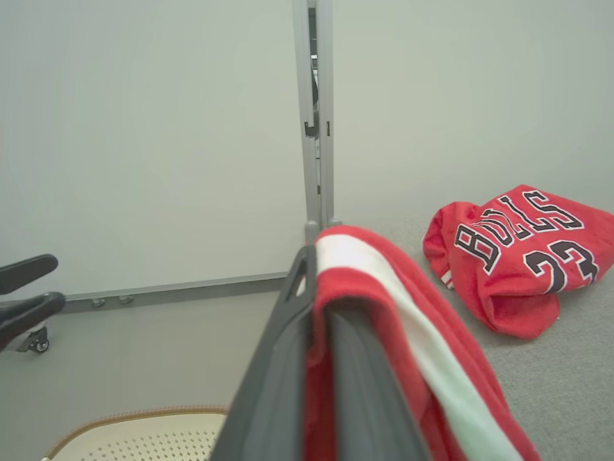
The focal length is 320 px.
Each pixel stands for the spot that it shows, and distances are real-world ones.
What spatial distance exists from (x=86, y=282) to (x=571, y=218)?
108.5cm

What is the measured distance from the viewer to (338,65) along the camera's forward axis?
2.388ft

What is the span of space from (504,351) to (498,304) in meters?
0.044

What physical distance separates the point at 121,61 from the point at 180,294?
66.1cm

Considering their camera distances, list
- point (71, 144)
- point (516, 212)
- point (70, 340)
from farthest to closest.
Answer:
point (70, 340) > point (71, 144) > point (516, 212)

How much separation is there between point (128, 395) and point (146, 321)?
0.809 feet

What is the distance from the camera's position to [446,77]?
75.9 cm

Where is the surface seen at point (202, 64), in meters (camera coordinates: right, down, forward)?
(-0.234, -0.372, 0.695)

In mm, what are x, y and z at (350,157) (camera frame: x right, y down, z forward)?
(112, -191, 819)

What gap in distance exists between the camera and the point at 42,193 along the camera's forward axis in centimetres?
77.0

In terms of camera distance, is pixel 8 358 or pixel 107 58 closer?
pixel 107 58

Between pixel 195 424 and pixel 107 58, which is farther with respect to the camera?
pixel 107 58

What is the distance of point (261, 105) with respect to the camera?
2.449 ft

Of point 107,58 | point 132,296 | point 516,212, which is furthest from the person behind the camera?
point 132,296

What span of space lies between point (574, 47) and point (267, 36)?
0.763 meters

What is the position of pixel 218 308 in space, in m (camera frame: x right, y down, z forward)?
(-0.261, 0.229, 0.924)

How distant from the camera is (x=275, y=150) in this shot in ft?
2.600

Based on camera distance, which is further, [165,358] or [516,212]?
[165,358]

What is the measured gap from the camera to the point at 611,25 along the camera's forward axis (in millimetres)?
742

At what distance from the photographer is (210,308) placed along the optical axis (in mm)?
927

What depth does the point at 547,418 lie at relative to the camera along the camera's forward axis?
0.239m

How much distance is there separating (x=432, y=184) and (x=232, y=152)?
1.789ft

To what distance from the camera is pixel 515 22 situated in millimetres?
722
